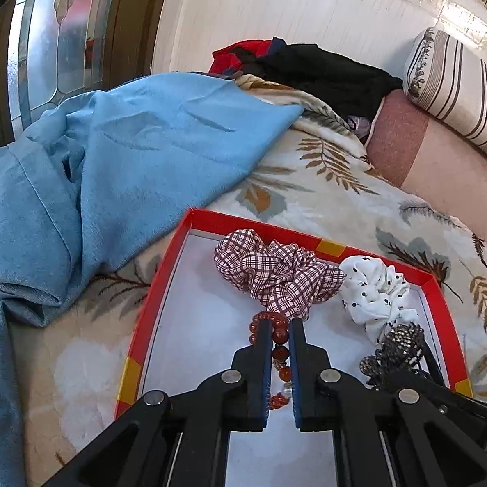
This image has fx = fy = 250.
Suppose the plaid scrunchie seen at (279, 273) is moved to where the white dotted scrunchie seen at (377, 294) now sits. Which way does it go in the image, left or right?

right

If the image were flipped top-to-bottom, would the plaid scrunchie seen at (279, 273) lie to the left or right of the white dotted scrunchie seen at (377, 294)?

left

